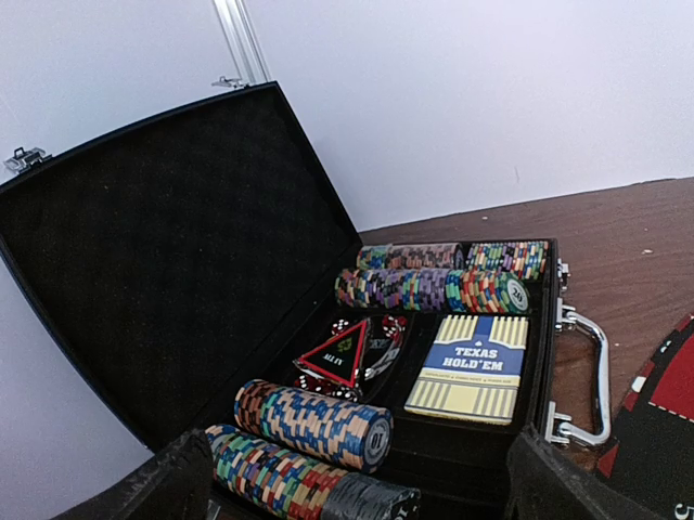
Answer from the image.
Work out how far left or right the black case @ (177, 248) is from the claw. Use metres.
About 0.130 m left.

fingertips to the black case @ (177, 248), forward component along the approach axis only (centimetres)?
About 15.5 cm along the axis.

